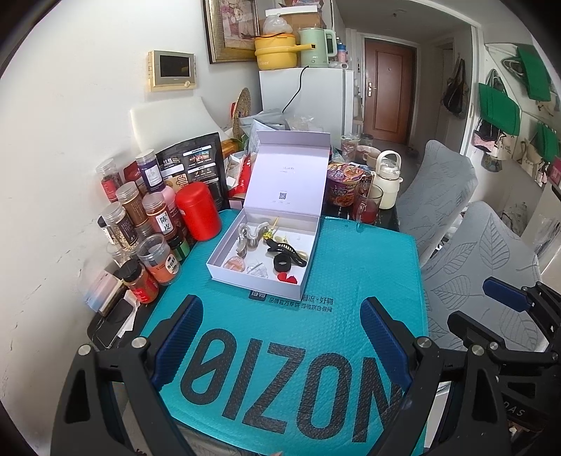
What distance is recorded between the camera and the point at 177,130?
2.041 feet

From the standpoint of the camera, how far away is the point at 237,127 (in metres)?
0.78

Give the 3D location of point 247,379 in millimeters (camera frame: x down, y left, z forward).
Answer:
(262, 59, 334)

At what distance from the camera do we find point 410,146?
3.08 m

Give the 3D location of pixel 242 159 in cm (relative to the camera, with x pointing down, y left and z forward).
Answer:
(-25.4, 12.2, 66.8)

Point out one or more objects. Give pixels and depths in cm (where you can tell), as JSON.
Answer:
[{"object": "purple instant noodle cup", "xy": [342, 185], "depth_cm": 64.5}, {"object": "cream kettle-shaped flask", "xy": [387, 182], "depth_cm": 60.7}, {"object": "teal bubble-wrap mailer", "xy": [368, 266], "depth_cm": 50.4}, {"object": "black ring-shaped band", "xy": [283, 263]}, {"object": "yellow-green pick", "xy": [268, 235], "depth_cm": 57.6}, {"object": "black printed pouch", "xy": [195, 168], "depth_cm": 58.8}]

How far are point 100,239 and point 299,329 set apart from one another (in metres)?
0.57

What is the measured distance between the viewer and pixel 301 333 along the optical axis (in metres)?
0.40

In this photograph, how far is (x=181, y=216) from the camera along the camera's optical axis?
595 millimetres

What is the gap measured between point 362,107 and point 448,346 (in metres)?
3.71

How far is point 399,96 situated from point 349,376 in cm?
418.6

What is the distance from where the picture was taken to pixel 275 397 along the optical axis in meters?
0.30

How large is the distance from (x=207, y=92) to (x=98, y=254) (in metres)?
0.75

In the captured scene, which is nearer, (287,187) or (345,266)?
(345,266)

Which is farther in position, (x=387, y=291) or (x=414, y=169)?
(x=414, y=169)

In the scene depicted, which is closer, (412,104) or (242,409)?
(242,409)

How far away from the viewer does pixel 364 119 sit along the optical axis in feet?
10.87

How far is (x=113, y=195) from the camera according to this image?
443 mm
